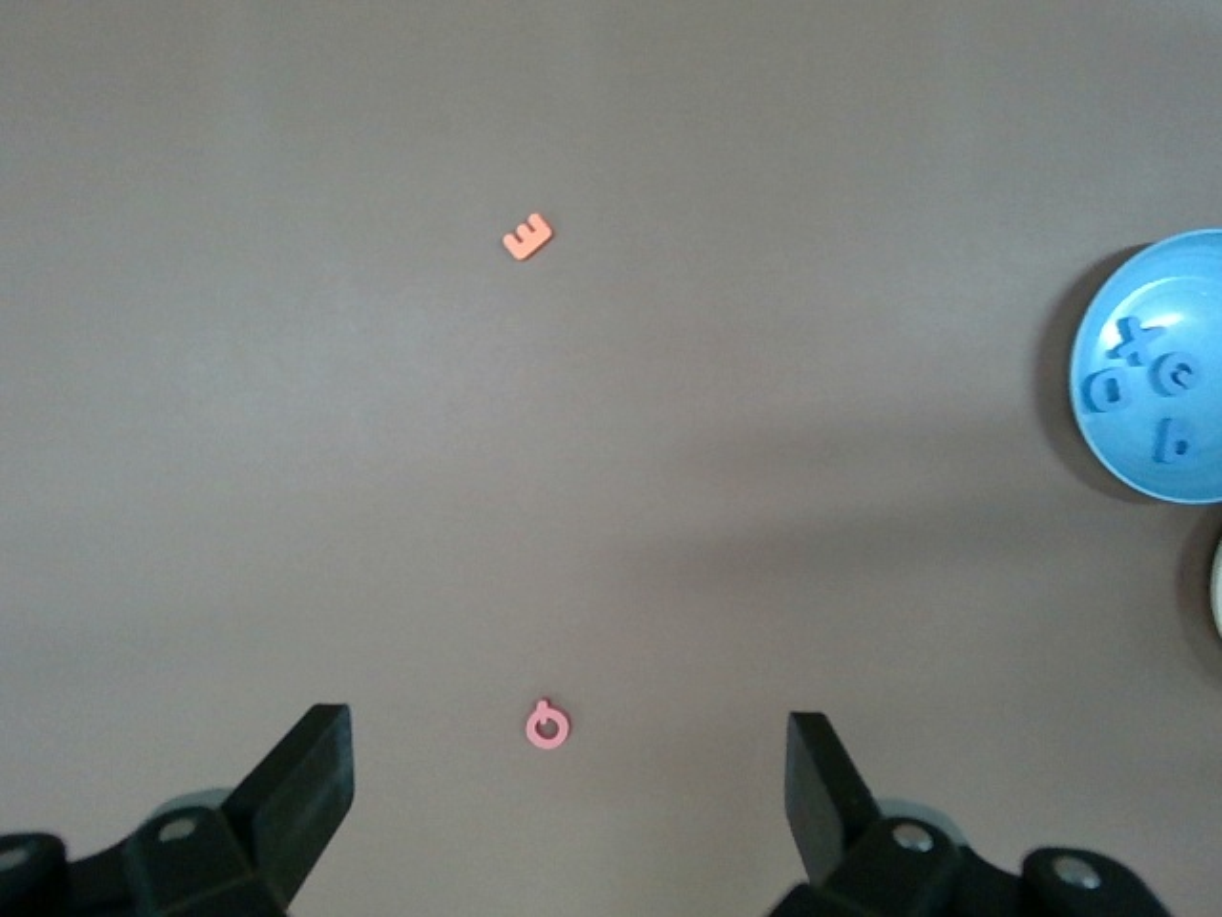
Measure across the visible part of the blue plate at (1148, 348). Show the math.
Actual span ~ 17.8 cm
Edge pixels: (1145, 249), (1145, 493)
Span in pixels = 493 - 249 = 244 px
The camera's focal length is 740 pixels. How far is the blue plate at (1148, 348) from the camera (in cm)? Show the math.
Distance = focal length * actual span / span in pixels = 740 * 17.8 / 244 = 54.0 cm
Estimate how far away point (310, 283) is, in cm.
54.2
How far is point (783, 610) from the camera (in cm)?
57.0
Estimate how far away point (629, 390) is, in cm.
55.3
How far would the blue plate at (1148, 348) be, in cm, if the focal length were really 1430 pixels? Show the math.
Distance = focal length * actual span / span in pixels = 1430 * 17.8 / 244 = 104.3 cm
